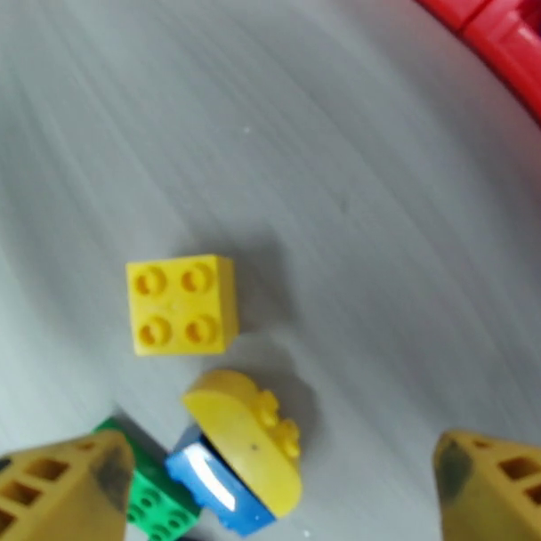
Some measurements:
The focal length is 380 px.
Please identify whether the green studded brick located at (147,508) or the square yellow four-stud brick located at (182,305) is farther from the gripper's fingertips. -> green studded brick
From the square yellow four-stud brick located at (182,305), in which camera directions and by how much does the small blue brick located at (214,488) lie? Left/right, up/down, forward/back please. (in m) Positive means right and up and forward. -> +0.006, -0.073, +0.007
